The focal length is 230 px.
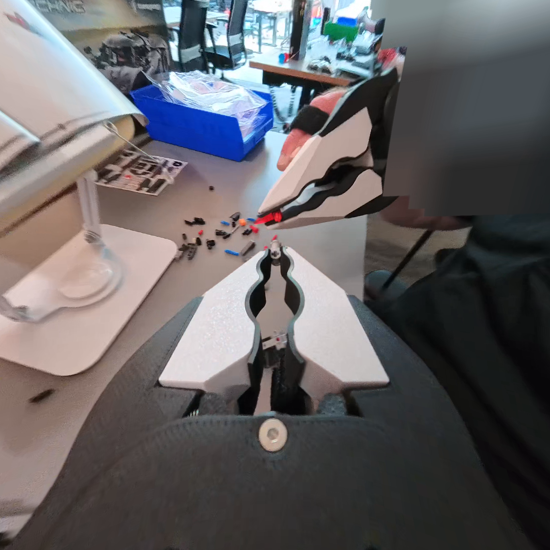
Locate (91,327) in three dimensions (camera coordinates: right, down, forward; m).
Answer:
(-0.229, 0.065, 0.287)

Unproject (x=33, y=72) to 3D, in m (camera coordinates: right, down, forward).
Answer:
(-0.219, -0.185, 0.210)

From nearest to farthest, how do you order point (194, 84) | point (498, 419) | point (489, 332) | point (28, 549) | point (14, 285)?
1. point (28, 549)
2. point (498, 419)
3. point (489, 332)
4. point (14, 285)
5. point (194, 84)

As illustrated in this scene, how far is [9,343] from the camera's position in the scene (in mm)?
266

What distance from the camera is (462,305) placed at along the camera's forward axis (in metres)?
0.23

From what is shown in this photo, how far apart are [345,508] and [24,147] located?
27.5cm

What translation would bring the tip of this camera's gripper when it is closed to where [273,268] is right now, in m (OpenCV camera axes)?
(-0.002, 0.005, 0.226)

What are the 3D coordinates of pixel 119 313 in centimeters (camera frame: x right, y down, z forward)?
(-20.3, 5.0, 30.2)

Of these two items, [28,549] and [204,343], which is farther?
[204,343]

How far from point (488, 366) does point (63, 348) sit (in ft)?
1.43

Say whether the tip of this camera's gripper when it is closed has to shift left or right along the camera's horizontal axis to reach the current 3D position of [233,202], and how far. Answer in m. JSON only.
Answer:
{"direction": "left", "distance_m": 0.085}

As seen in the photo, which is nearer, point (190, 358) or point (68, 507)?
point (68, 507)

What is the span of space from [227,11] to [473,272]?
6.49 m

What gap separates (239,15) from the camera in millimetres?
2522

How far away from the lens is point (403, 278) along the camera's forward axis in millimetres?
1408

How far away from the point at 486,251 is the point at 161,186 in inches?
21.67

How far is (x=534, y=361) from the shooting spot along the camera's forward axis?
0.18 m

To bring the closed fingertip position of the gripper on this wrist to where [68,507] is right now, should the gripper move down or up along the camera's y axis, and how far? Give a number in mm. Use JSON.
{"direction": "down", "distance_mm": 59}

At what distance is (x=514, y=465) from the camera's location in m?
0.17

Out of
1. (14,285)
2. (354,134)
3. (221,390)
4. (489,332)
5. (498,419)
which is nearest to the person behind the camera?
(221,390)

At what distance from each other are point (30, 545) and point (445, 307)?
30.9 cm

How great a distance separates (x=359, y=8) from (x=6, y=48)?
5.33m

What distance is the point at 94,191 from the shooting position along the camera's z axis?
29.2 centimetres

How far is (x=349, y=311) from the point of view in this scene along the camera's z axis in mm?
87

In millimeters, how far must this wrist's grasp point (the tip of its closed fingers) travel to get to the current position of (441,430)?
117

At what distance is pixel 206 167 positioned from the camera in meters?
0.56

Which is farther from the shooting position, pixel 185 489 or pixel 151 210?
pixel 151 210
